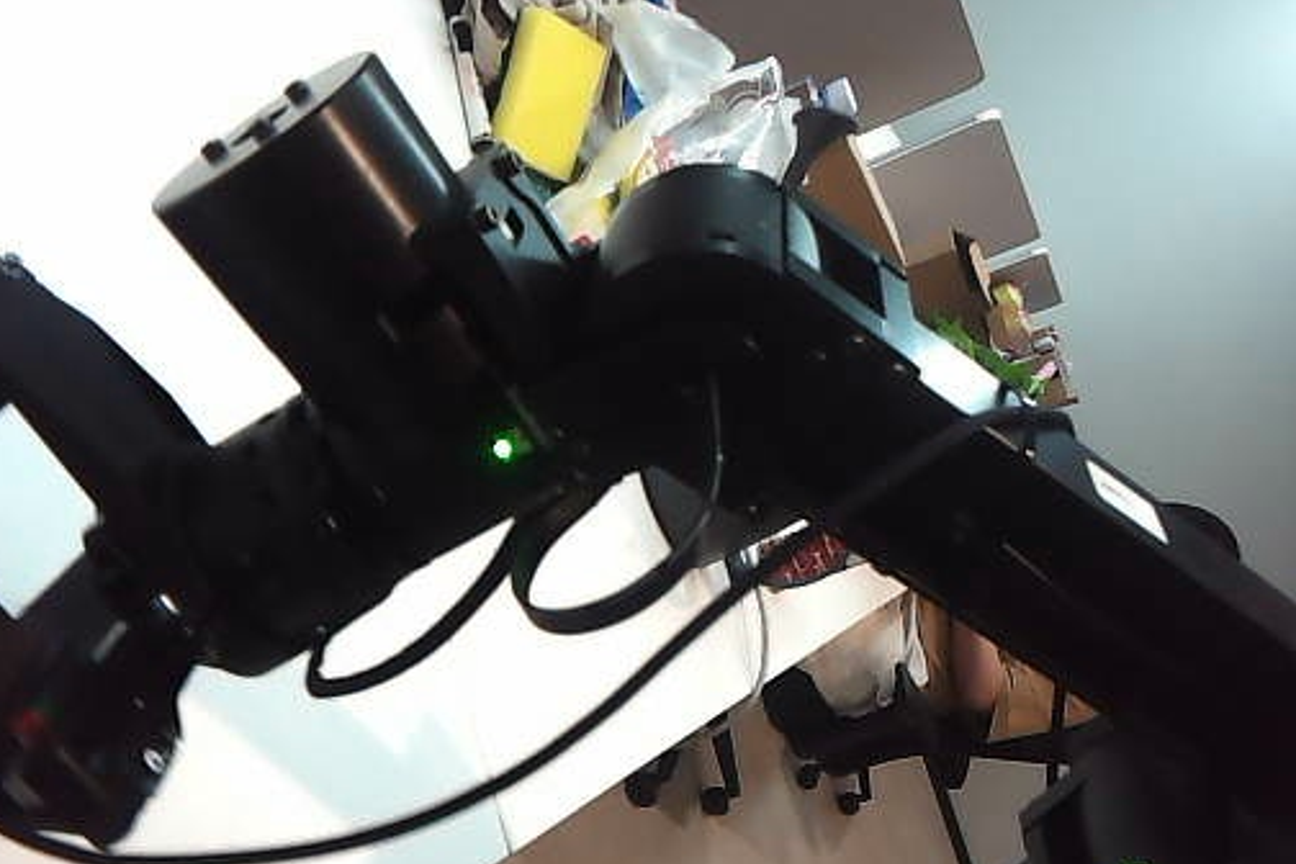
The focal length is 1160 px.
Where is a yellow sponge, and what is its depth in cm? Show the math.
Pixel: (556, 68)
Opposite edges: (505, 82), (592, 104)
Size in pixels = sqrt((592 - 505)**2 + (104 - 82)**2) = 90 px
Actual size ~ 7.0 cm
Depth = focal length * actual size / size in pixels = 1160 * 7.0 / 90 = 90.2 cm
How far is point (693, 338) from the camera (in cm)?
24.8
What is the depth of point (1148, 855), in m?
0.36
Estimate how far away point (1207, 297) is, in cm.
358.3
